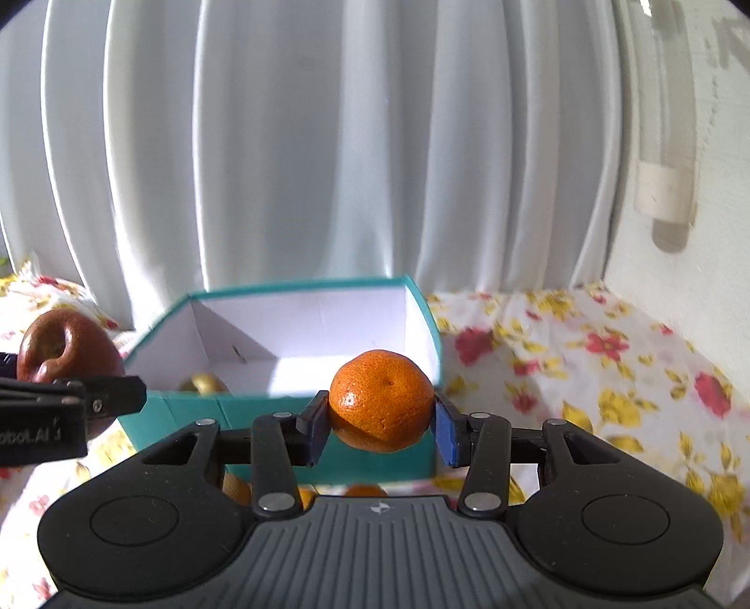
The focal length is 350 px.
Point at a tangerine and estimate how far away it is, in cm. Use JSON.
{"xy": [381, 398], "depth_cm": 12.4}
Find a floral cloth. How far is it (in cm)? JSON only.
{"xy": [579, 356], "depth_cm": 42.5}
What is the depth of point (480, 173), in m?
0.491
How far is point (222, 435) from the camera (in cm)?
8.5
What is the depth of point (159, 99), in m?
0.371
